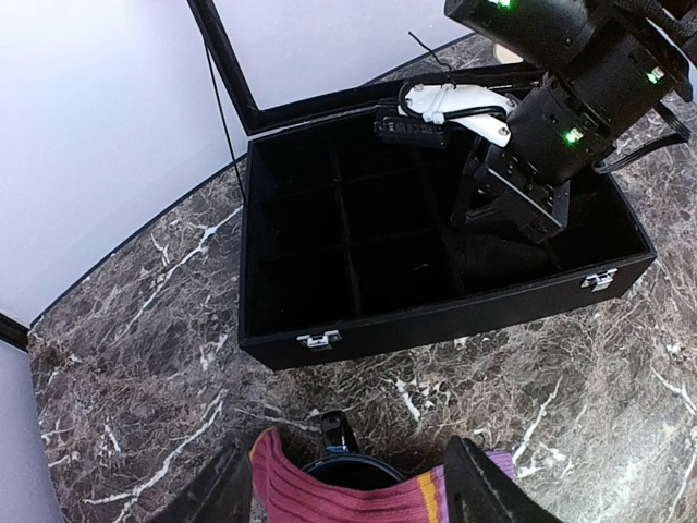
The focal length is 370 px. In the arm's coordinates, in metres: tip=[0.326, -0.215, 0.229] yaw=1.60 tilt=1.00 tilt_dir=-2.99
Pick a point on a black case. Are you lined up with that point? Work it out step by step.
Black case: at (356, 272)
Going straight down, the gripper lands at: (389, 467)
Gap right in the picture ≈ -0.022 m
Gap up in the picture ≈ 0.166 m
Picture right, in the arm's axes = (cos(yaw), sin(yaw)) = (cos(1.60), sin(1.60)) = (-0.029, 1.000)
Picture up, in the arm's axes = (-sin(yaw), cos(yaw)) = (-1.000, -0.029)
Move = gap right * picture right + gap up * picture up = -0.022 * (-0.029, 1.000) + 0.166 * (-1.000, -0.029) = (-0.165, -0.027) m
Target = tip + move = (0.326, -0.215) + (-0.165, -0.027) = (0.161, -0.242) m
Length of the move = sqrt((-0.165)^2 + (-0.027)^2) = 0.167 m
Lined up (within 0.02 m)? 0.167 >= 0.02, so no
